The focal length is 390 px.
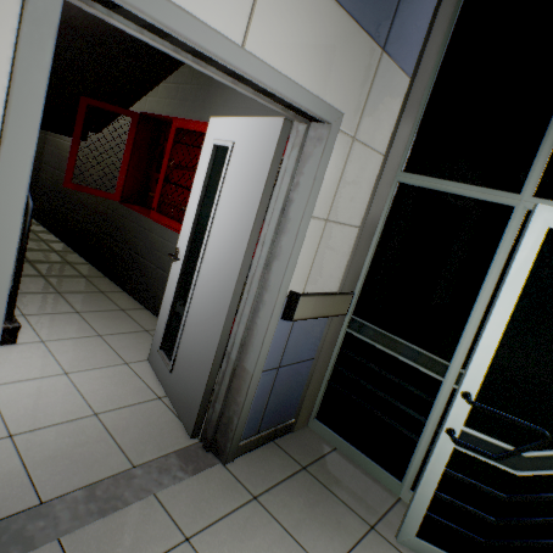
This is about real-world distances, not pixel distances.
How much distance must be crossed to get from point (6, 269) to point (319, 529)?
2110mm

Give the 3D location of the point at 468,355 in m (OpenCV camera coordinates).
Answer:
(1.15, 0.46, 2.56)

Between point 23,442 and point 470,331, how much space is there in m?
2.66

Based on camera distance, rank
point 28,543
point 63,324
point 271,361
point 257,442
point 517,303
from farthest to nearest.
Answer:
point 63,324, point 257,442, point 271,361, point 517,303, point 28,543

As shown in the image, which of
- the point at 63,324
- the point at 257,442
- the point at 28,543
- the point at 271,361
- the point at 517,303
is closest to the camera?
the point at 28,543

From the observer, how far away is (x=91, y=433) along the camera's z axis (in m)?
2.33

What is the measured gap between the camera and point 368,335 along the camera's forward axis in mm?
2938

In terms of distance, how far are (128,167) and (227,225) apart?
2297 mm

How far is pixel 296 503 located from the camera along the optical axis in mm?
2401

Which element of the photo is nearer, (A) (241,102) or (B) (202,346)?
(B) (202,346)

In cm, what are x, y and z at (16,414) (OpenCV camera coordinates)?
(-156, 82, 225)

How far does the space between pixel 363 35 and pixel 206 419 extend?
2435 mm

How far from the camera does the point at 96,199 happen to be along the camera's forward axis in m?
5.16

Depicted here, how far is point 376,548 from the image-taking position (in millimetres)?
2307

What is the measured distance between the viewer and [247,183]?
2353 millimetres

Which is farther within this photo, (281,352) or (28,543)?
(281,352)

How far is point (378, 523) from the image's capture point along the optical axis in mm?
2492

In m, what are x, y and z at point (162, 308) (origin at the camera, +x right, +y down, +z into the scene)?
(-0.95, 0.26, 3.17)

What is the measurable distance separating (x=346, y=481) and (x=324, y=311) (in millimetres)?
1132

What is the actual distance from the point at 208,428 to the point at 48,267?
337cm

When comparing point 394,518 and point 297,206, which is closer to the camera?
point 297,206

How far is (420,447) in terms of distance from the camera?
2.71 m

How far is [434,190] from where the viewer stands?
8.77 ft
